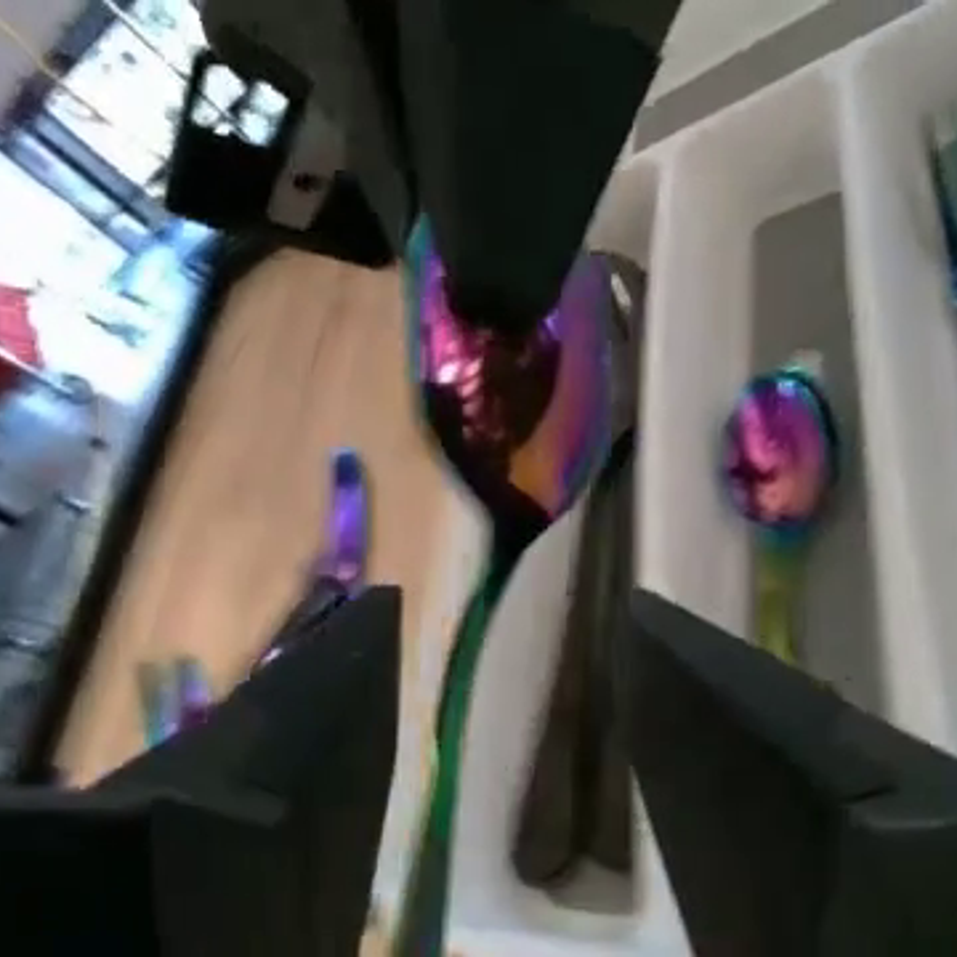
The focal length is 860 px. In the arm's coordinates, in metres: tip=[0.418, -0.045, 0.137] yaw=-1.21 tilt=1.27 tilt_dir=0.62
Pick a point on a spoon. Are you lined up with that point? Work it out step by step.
Spoon: pixel (506, 400)
Spot straight below the gripper: (876, 927)
Offset right in the image ≈ 0.019 m (as if seen from straight overhead; perspective puts the point's pixel left of the landing spot)
Offset up in the image ≈ 0.009 m
Image right, in the arm's axes = (cos(yaw), sin(yaw)) = (cos(-1.21), sin(-1.21)) = (0.353, -0.936)
Image up, in the arm's axes = (-sin(yaw), cos(yaw)) = (0.936, 0.353)
Move = offset right × image right + offset up × image up = 0.019 × (0.353, -0.936) + 0.009 × (0.936, 0.353) = (0.015, -0.015) m
Target = tip + move = (0.418, -0.045) + (0.015, -0.015) = (0.433, -0.060) m
Distance to move = √(0.015² + (-0.015)²) = 0.021 m
Lined up (within 0.02 m)? 0.021 ≥ 0.02, so no
